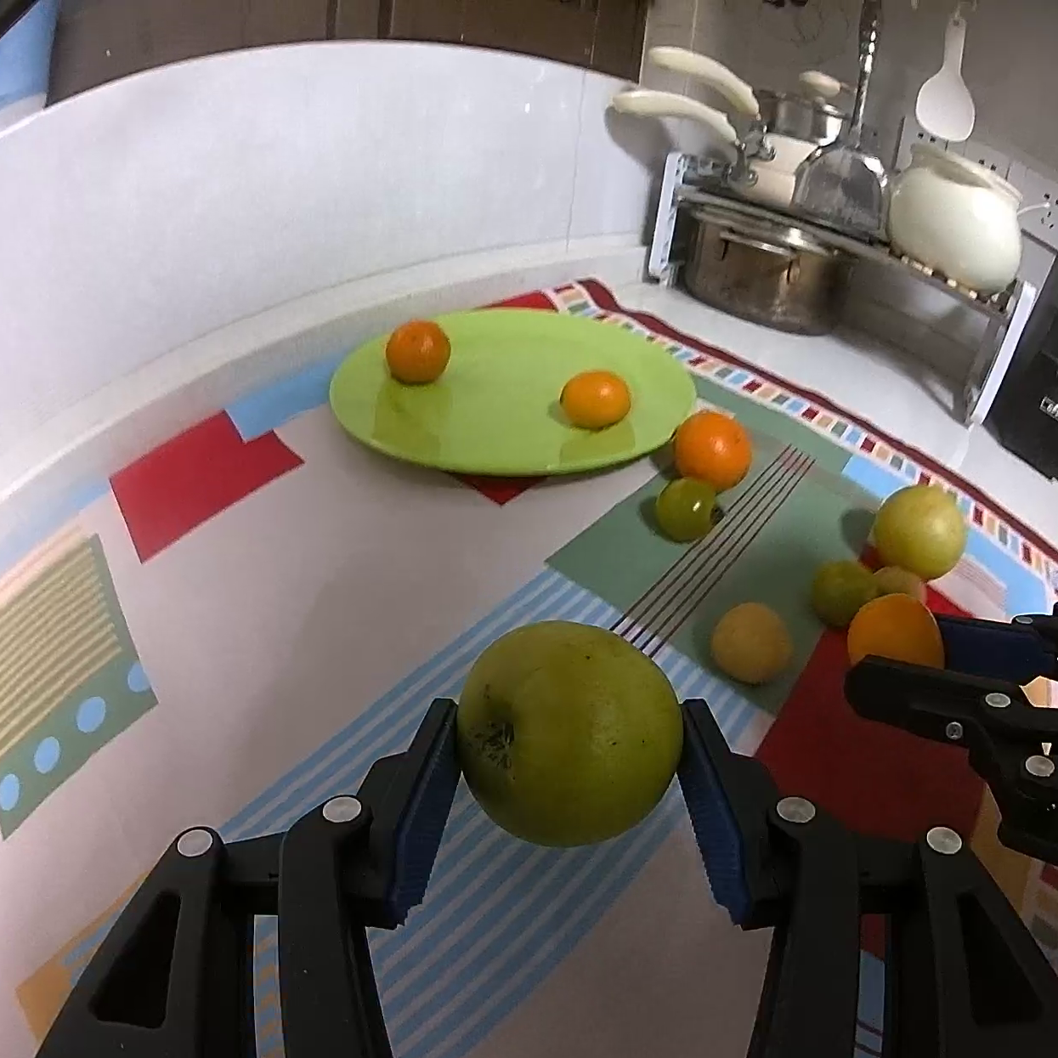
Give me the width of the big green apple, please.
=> 0.045 m
